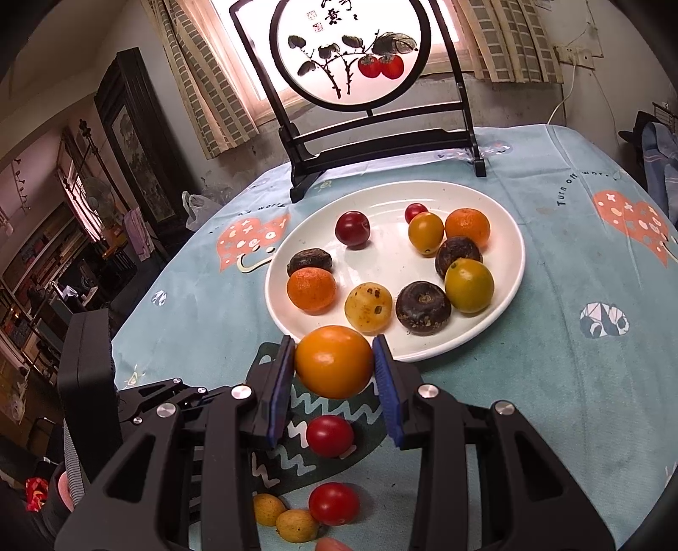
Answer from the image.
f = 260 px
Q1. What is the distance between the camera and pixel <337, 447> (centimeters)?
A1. 13.7 centimeters

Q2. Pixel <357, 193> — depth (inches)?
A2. 13.3 inches

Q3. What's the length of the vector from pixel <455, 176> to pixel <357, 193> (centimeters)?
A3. 16.7 centimeters

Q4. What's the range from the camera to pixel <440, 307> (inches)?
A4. 7.1 inches

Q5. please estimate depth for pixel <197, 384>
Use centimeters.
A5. 23.4 centimeters

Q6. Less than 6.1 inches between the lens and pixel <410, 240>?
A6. no

